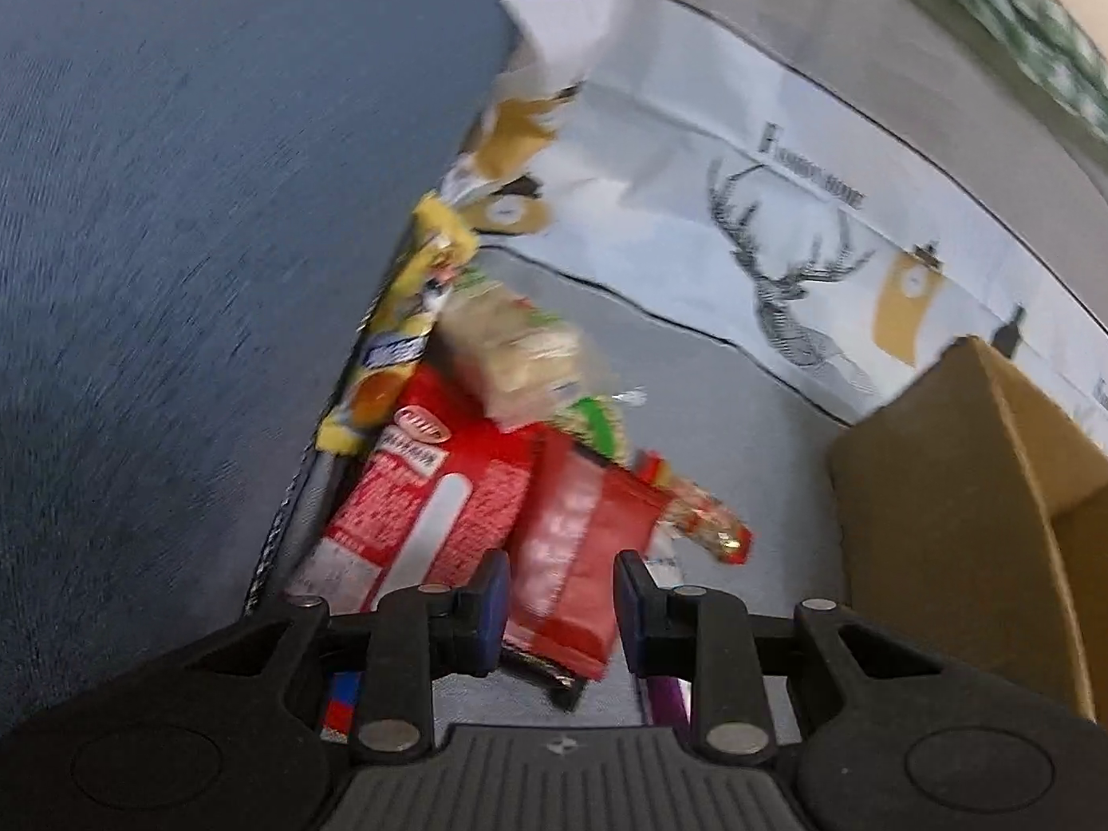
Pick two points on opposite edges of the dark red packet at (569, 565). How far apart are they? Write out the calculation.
Real size ≈ 8.2 cm
Edge pixels: (533, 666), (608, 460)
Apparent size = sqrt((608 - 533)^2 + (666 - 460)^2) = 219 px
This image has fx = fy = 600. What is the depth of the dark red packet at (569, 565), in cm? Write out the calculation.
Distance from the camera = focal length * real size / apparent size = 600 * 8.2 / 219 = 22.5 cm
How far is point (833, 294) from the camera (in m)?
0.503
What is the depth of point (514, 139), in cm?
39.8
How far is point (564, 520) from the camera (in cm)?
21.4
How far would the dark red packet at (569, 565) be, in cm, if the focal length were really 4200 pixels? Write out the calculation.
Distance from the camera = focal length * real size / apparent size = 4200 * 8.2 / 219 = 157.3 cm
